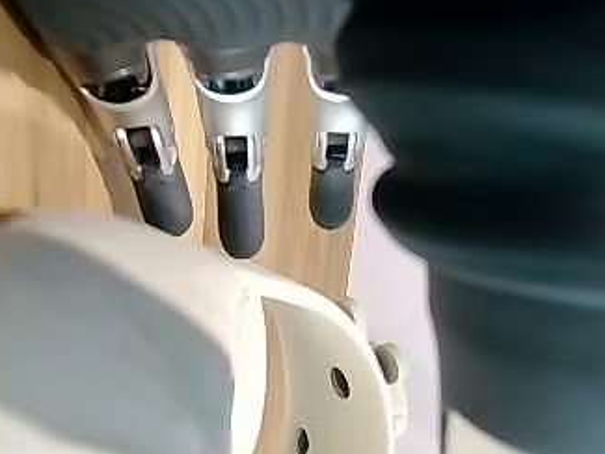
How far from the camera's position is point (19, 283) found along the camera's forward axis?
0.218 feet

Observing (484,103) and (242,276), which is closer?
(484,103)

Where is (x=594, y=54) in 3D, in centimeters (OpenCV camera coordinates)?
(2.1, -1.2, 4.4)

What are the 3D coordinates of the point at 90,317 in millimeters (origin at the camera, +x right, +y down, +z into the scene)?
(-27, 11, 68)

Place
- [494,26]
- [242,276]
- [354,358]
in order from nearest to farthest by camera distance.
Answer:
[494,26], [242,276], [354,358]

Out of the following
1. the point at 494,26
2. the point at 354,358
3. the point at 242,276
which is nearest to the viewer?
the point at 494,26

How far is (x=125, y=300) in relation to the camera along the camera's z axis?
0.072 meters

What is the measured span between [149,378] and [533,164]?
4.9cm

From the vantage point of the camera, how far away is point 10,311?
0.209 ft

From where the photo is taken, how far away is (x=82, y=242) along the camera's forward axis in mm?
75

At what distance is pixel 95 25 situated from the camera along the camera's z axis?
0.225 ft

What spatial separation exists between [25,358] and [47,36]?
0.125 feet

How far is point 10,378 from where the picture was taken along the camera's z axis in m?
0.060

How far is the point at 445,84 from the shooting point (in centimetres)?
4.8

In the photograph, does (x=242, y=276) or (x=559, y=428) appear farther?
(x=242, y=276)

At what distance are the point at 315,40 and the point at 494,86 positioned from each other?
0.022m

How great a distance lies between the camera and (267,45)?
7.0cm

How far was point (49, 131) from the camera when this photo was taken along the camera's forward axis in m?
0.096

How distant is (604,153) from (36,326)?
6.0 centimetres

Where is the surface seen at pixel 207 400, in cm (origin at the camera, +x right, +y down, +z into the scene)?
(-1.3, 2.3, 7.3)

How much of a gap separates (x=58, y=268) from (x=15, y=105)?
0.111 ft

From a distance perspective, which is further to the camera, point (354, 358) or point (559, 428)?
point (354, 358)
